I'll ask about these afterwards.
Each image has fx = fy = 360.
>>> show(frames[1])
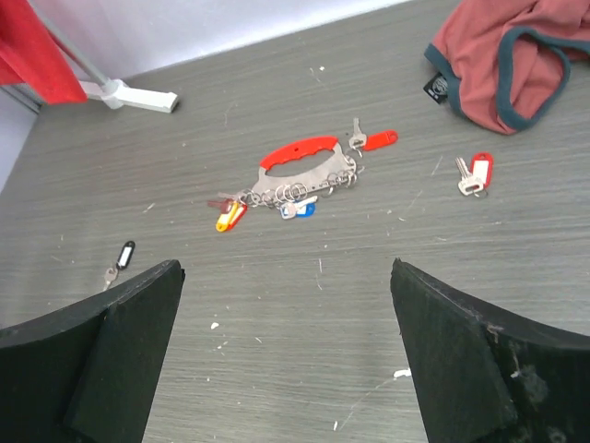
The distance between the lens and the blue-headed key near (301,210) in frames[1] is 47.5 centimeters.
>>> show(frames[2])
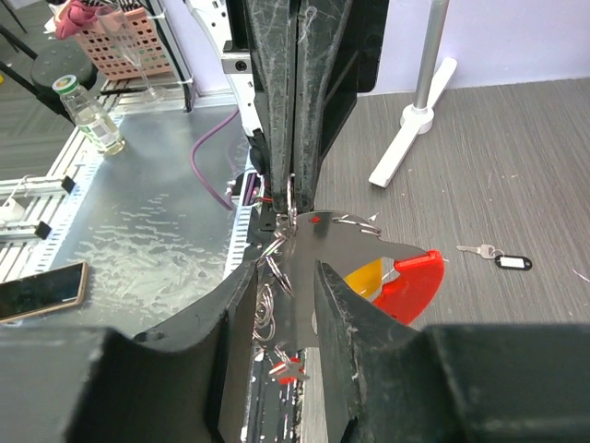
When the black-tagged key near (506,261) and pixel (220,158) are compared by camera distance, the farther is pixel (220,158).
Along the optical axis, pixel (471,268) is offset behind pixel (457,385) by 48.6 centimeters.
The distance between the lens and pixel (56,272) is 62.1 centimeters.
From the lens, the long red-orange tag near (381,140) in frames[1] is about 47.7 centimeters away.
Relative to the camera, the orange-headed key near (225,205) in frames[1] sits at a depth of 51.9 centimeters.
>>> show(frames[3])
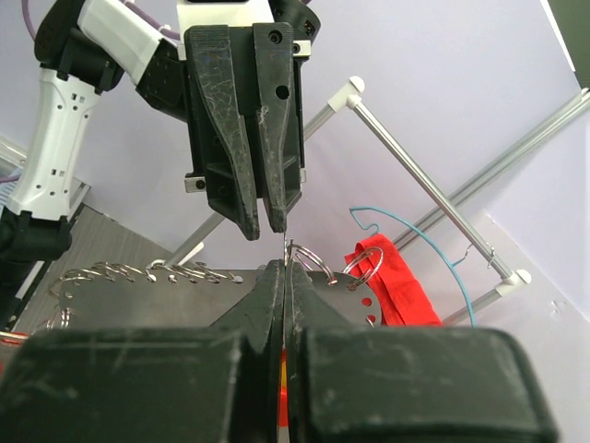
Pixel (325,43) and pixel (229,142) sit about 62.1 centimeters from each other.
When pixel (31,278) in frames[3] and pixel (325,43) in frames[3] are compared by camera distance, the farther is pixel (325,43) in frames[3].
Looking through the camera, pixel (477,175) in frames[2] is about 60.9 centimeters away.
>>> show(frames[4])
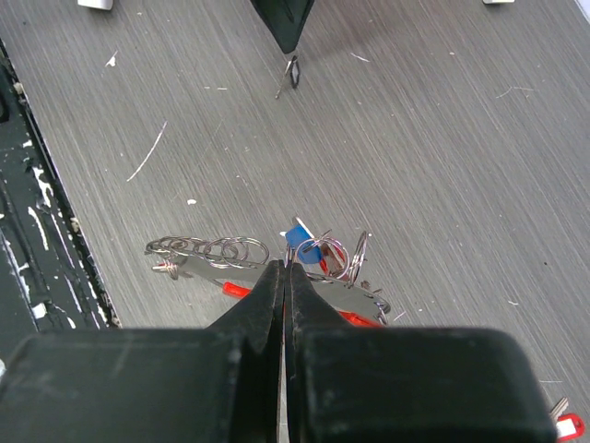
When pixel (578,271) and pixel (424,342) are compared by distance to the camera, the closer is pixel (424,342).
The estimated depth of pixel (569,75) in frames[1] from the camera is 40.5 centimeters.
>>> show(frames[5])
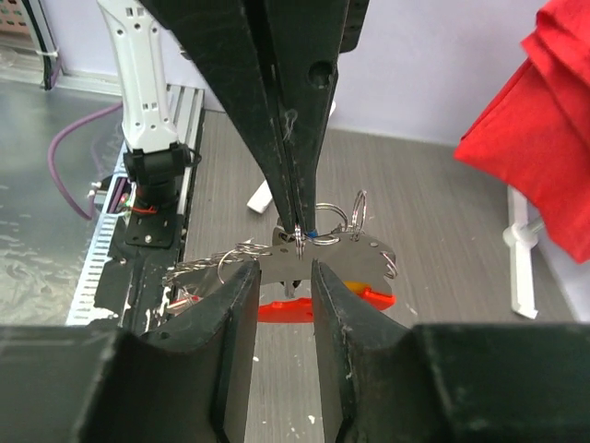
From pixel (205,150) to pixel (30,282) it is 36.4 centimeters.
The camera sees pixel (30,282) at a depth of 49.1 centimeters.
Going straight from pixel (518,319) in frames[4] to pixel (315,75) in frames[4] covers 36.7 centimeters.
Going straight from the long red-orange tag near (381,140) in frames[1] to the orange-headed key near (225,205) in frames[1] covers 23.2 centimeters.
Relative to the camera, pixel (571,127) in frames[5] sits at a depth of 53.3 centimeters.
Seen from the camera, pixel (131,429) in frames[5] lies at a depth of 3.8 centimeters.
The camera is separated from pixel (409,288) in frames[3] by 70.9 centimeters.
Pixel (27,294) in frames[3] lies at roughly 56.7 centimeters from the camera.
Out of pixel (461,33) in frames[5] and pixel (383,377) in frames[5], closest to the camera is pixel (383,377) in frames[5].
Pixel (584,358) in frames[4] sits 40.6 centimeters from the camera.
